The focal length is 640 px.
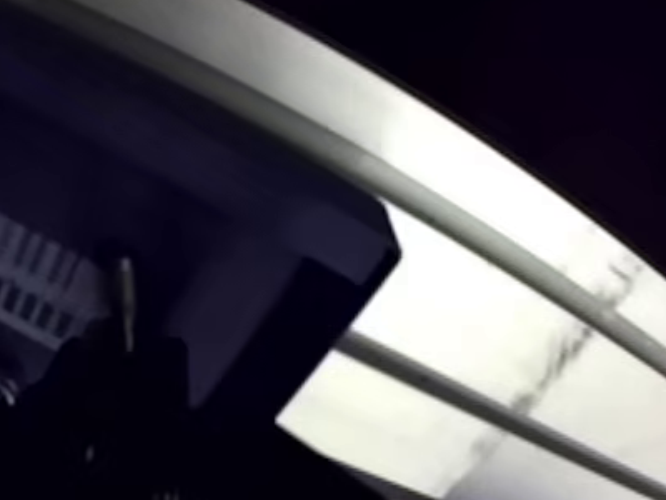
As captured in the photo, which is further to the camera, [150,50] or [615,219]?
[615,219]

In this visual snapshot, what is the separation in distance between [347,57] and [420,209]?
4.9 centimetres

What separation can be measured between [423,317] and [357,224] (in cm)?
5.9

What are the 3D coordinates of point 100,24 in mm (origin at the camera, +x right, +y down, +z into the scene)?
(-59, -60, 151)

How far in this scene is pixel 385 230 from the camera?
15.2 centimetres

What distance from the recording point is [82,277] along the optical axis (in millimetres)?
174

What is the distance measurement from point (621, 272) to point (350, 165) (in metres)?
0.097

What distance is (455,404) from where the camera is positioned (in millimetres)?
216

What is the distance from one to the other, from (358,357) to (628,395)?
10.7 cm

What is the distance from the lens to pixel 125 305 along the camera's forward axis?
17.1cm

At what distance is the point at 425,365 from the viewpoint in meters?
0.210

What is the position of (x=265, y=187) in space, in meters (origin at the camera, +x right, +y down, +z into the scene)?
(-0.015, -0.014, 0.142)

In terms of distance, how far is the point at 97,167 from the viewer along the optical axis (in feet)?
0.525

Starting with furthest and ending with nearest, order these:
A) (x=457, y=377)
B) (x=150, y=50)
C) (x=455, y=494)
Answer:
(x=455, y=494) > (x=457, y=377) > (x=150, y=50)

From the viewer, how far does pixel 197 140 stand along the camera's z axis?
0.137 meters

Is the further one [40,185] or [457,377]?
[457,377]

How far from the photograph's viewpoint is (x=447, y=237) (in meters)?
0.184

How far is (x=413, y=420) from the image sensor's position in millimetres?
214

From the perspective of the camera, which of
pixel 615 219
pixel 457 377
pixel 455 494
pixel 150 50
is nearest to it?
pixel 150 50

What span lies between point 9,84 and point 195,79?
51 mm

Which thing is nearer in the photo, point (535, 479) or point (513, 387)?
point (513, 387)

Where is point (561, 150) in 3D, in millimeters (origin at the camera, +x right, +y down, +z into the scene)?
(67, -29, 176)

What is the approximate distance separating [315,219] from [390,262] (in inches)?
0.81
